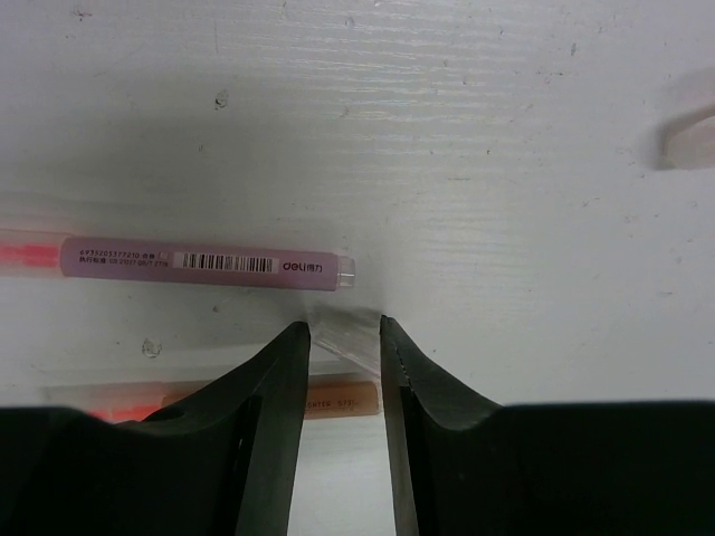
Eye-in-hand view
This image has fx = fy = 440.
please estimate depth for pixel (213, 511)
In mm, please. Around 61 millimetres
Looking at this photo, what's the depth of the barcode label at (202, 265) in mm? Around 124 millimetres
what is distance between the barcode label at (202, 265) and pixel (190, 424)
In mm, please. Around 68 millimetres
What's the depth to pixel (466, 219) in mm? Around 139 millimetres
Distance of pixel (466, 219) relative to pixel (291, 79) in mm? Around 66 millimetres
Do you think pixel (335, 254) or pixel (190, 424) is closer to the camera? Pixel (190, 424)
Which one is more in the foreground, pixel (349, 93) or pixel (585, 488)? Pixel (585, 488)
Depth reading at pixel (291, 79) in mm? Around 112 millimetres
